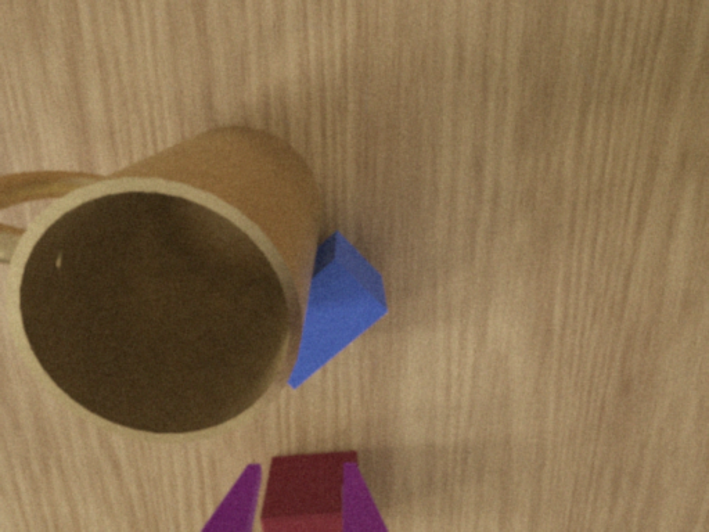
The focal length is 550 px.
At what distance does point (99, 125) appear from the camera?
0.722ft

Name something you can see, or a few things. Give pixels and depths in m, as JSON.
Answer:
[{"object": "block", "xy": [337, 305], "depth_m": 0.207}, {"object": "mug", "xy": [166, 283], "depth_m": 0.208}]

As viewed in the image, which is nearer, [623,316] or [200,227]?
[200,227]

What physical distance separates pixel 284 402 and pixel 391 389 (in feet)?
0.17

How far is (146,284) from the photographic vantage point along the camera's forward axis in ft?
0.64

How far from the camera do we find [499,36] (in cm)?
21.1

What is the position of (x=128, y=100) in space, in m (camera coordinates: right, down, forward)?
(-0.089, -0.065, 0.217)

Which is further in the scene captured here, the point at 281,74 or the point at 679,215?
the point at 679,215

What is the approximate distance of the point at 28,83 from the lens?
0.21 meters

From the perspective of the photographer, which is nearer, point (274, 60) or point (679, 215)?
point (274, 60)

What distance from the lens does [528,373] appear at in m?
0.26

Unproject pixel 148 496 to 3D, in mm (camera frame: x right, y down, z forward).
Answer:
(-106, 118, 283)

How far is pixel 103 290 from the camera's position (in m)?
0.17

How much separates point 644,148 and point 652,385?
4.52 inches

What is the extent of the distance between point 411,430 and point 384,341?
0.05 meters

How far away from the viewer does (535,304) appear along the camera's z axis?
24.9cm

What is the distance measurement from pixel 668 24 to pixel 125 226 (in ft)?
0.70

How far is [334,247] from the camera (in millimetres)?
215
